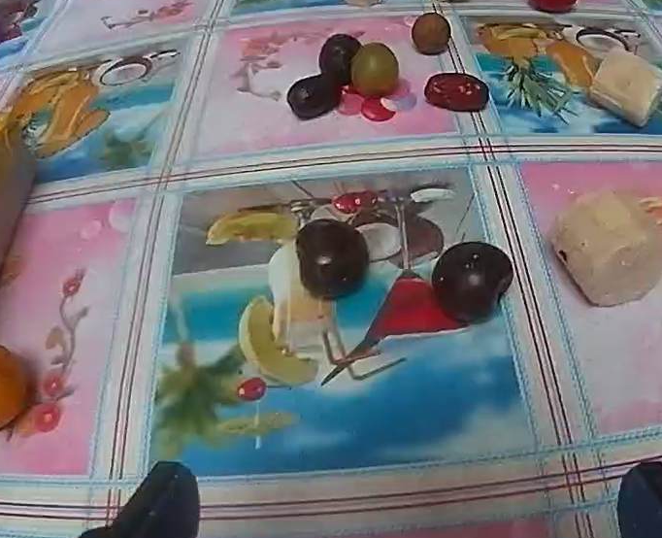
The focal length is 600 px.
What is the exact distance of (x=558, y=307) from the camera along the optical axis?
203 mm

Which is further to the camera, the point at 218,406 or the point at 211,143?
the point at 211,143

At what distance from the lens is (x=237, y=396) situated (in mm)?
193

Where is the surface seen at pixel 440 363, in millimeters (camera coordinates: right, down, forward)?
(36, 31, 194)

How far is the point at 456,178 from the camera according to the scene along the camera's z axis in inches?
9.72

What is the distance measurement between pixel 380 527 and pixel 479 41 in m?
0.27

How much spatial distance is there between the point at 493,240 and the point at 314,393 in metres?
0.09

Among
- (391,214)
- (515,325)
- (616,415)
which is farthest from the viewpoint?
(391,214)

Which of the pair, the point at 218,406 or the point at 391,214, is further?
the point at 391,214

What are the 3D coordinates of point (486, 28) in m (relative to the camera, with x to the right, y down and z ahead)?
(0.090, -0.147, 0.332)

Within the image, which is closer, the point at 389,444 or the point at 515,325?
the point at 389,444

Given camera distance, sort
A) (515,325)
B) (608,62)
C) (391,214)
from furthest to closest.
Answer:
(608,62) → (391,214) → (515,325)

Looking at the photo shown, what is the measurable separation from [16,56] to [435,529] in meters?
0.42

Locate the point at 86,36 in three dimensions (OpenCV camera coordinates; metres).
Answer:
(-0.178, -0.166, 0.379)

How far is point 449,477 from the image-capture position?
16.9cm

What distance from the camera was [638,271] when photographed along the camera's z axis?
18.9 centimetres

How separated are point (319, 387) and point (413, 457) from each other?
0.128 feet

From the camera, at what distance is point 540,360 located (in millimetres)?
190

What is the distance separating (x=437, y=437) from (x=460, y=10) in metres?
0.28

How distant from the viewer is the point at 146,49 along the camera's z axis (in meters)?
0.35

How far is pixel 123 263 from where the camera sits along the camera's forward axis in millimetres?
235

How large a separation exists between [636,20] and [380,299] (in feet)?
0.94

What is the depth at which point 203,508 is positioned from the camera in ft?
0.56
